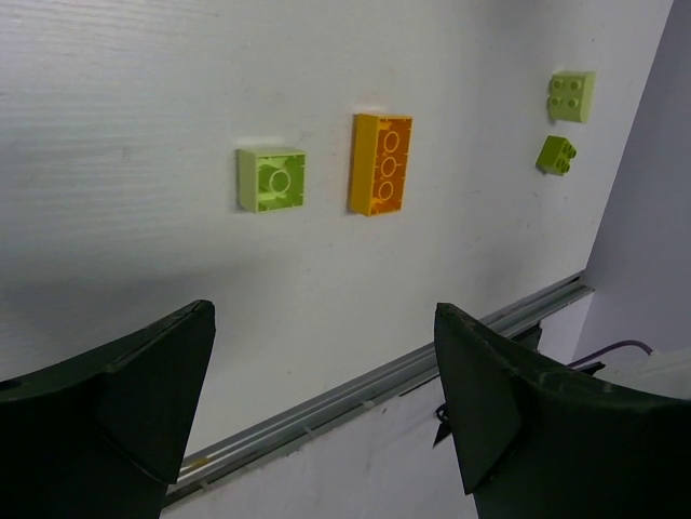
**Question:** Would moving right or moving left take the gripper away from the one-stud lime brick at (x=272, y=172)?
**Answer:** right

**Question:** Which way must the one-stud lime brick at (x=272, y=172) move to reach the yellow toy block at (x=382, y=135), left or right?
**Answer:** right

